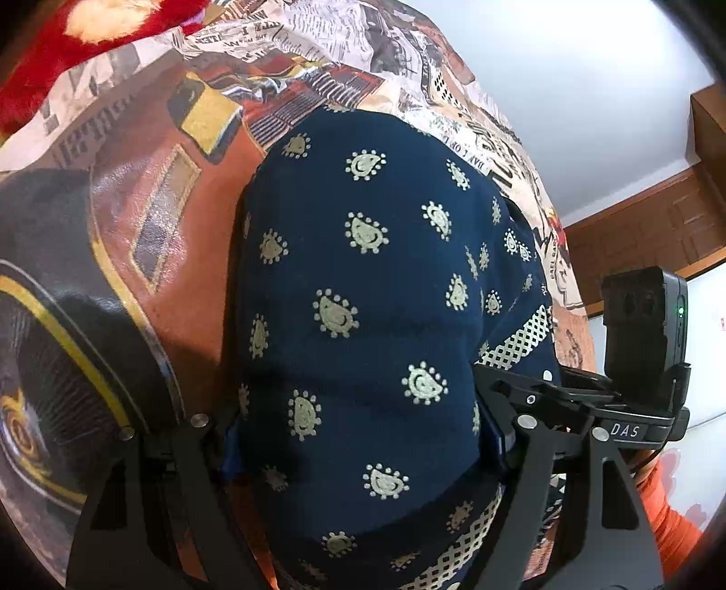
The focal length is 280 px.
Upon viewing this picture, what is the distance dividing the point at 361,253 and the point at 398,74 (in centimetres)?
41.4

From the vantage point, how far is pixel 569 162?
1401mm

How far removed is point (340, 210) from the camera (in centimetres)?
7.5

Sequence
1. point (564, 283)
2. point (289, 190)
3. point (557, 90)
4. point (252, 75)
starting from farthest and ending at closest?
point (557, 90) > point (564, 283) > point (252, 75) > point (289, 190)

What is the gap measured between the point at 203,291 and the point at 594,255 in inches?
95.39

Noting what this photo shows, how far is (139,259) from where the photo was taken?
66mm

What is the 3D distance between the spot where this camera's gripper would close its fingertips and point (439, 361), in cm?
6.6

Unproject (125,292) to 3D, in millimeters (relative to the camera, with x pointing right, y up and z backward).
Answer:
(-73, 0, -61)

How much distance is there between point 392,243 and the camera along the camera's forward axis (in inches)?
2.89

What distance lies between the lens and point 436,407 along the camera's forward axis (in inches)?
2.62

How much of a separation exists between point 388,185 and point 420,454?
74mm

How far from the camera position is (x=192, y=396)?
0.253 feet

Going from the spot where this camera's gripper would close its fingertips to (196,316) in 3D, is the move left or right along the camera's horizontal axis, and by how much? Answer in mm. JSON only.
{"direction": "left", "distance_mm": 57}

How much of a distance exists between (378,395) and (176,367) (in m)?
0.065

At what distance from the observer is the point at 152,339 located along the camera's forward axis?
6.7 centimetres

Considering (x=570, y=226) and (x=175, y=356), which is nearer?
(x=175, y=356)

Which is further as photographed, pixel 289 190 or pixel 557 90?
pixel 557 90

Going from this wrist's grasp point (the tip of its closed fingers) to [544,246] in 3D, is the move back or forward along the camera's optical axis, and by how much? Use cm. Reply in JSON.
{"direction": "forward", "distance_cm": 24.4}

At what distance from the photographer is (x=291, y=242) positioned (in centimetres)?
7.6

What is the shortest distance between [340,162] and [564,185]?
2305 mm

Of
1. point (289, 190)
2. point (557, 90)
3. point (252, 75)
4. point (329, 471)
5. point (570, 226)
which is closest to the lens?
point (329, 471)

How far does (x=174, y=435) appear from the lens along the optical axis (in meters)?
0.059

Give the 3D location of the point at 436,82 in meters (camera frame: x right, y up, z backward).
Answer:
(0.132, 0.383, -0.392)

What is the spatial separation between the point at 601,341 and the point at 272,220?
1.633m

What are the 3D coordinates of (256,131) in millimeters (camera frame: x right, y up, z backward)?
(-53, 78, -112)

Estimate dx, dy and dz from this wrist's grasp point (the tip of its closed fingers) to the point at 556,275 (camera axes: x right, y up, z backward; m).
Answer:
(0.332, 0.063, -0.269)

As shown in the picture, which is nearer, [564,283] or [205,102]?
[205,102]
